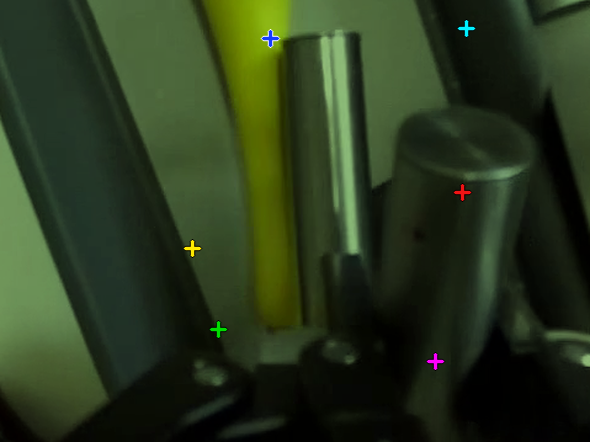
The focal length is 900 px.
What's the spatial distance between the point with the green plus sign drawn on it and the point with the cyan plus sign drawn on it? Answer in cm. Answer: 10.5 centimetres
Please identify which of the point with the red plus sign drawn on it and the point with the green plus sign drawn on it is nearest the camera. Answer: the point with the red plus sign drawn on it
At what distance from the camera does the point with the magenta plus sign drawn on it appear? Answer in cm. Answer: 13.9 centimetres
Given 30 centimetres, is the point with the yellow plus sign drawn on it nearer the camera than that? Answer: yes
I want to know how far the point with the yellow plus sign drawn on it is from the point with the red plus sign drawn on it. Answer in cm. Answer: 13.7 centimetres
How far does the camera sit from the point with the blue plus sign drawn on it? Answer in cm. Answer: 21.7 centimetres
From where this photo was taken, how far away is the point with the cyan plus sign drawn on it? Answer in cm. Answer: 23.1 centimetres
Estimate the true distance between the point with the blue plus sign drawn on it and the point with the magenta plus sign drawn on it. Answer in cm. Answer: 10.5 centimetres
